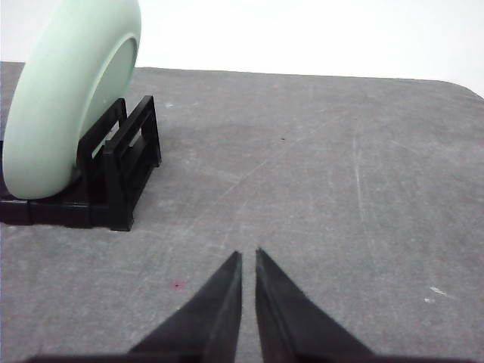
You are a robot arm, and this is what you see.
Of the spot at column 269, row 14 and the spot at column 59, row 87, the spot at column 59, row 87 is higher.
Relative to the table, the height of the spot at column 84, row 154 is 72 mm.
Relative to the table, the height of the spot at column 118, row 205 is 26 mm.
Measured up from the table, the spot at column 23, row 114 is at 118 mm.
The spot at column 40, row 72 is 140 mm above the table.
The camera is 206 mm above the table.
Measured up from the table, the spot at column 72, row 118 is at 107 mm.
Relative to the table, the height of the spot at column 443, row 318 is 0 mm.
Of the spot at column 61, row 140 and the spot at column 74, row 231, the spot at column 61, row 140 is higher.
